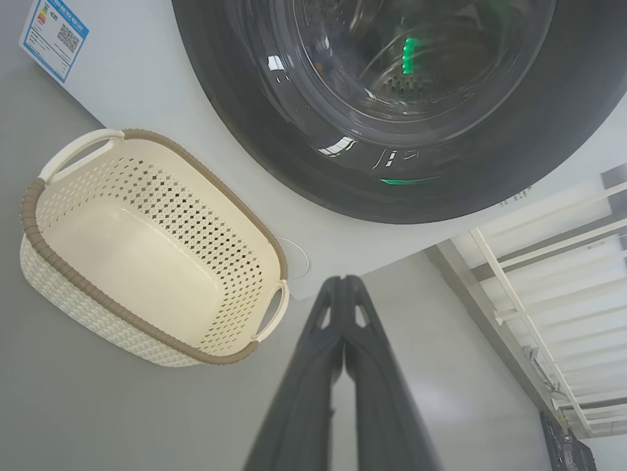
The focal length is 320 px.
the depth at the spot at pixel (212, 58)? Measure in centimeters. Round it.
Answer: 35 centimeters
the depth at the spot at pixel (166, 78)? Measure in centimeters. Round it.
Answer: 41 centimeters
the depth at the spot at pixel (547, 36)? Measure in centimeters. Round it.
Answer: 26 centimeters
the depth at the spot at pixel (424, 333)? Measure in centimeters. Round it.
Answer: 104 centimeters
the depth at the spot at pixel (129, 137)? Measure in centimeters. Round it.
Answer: 39 centimeters
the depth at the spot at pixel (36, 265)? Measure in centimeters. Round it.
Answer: 32 centimeters
